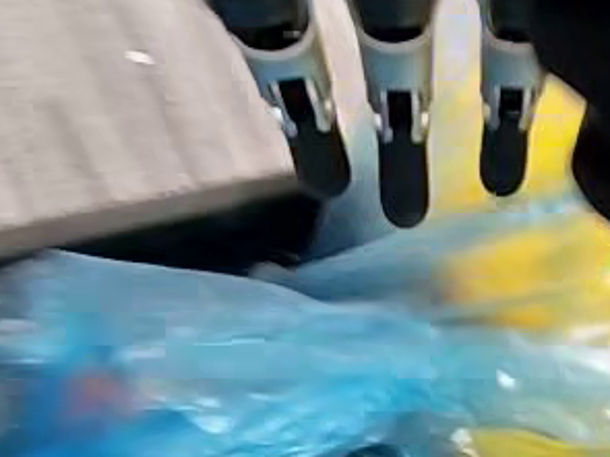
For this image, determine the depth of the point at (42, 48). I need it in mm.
About 716 millimeters.
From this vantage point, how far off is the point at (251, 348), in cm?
About 21.3 centimeters.
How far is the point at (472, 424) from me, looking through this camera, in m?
About 0.239 meters.
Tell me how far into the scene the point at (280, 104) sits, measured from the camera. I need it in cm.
About 15.6 centimeters.
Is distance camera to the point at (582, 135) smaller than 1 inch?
No.
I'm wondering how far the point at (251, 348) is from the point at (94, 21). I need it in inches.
About 24.9 inches.
